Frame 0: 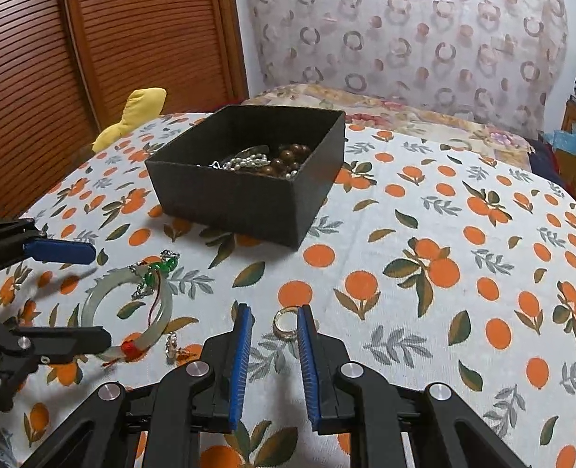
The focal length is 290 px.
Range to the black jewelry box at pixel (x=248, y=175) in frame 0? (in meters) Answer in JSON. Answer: {"estimate_m": 0.172}
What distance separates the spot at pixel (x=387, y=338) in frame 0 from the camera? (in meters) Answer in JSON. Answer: {"estimate_m": 0.147}
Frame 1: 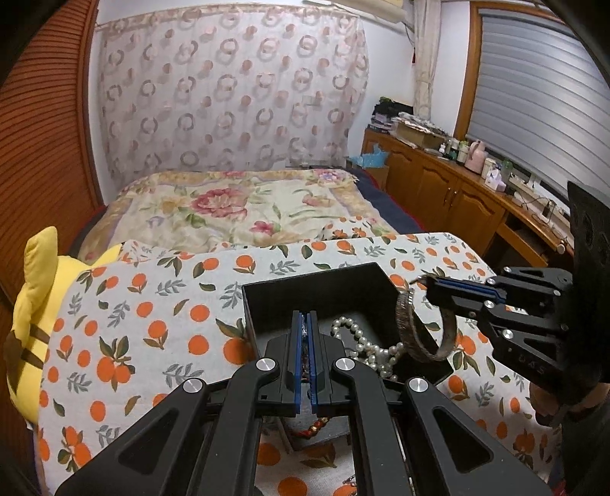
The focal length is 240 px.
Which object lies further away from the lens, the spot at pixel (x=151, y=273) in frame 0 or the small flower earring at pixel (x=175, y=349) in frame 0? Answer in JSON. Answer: {"estimate": "spot at pixel (x=151, y=273) in frame 0"}
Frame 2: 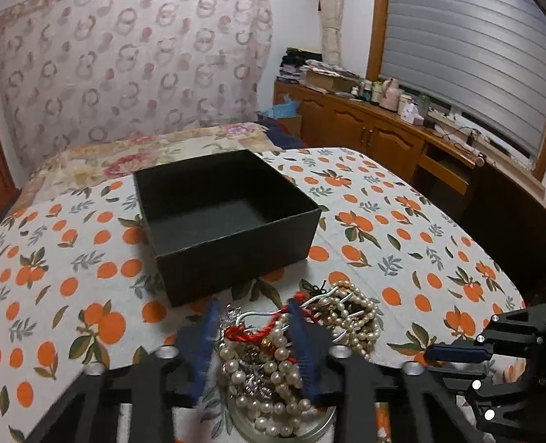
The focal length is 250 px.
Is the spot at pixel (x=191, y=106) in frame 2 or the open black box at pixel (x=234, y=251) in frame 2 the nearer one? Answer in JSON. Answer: {"estimate": "open black box at pixel (x=234, y=251) in frame 2"}
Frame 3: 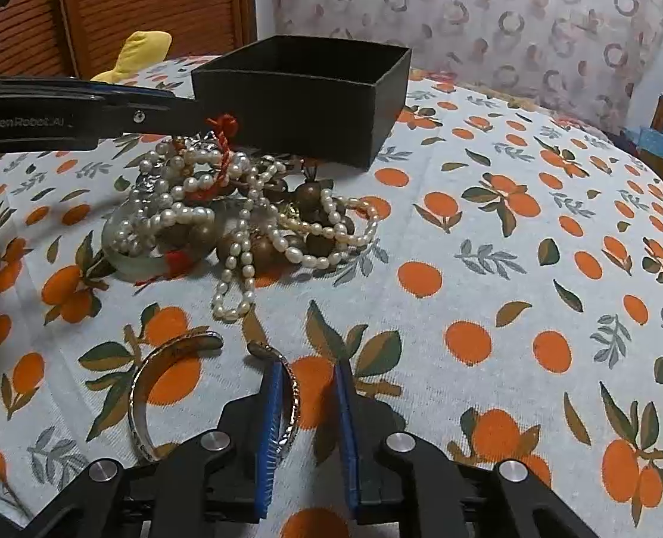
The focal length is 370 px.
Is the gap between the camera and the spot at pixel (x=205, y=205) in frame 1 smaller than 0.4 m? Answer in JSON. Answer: {"estimate": false}
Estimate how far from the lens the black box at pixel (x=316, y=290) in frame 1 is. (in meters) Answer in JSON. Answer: {"estimate_m": 0.209}
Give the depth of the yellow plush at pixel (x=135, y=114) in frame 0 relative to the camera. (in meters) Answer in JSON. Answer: {"estimate_m": 0.570}
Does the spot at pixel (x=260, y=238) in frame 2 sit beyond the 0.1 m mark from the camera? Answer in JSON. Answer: {"estimate": true}
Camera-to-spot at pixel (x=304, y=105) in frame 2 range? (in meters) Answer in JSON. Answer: {"estimate_m": 1.846}
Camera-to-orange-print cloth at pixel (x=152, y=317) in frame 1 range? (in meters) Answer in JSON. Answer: {"estimate_m": 0.201}
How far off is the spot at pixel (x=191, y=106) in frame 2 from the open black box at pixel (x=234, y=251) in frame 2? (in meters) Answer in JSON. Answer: {"estimate_m": 2.050}
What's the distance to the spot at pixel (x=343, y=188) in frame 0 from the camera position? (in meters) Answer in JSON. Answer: {"estimate_m": 0.252}
